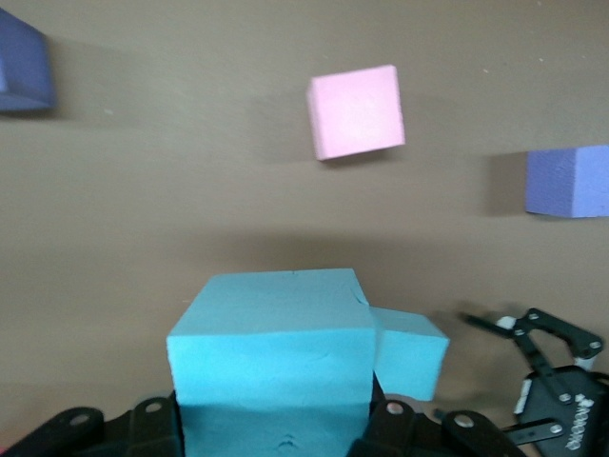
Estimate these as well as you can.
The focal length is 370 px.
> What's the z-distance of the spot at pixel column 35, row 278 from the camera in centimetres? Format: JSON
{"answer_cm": 33.0}
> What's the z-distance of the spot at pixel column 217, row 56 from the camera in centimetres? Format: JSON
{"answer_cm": 31.7}
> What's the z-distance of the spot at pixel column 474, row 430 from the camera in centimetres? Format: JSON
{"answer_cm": 10.1}
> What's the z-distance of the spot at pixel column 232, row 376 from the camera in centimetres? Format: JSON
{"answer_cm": 10.7}
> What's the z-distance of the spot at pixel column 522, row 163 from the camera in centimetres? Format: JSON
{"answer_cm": 35.9}
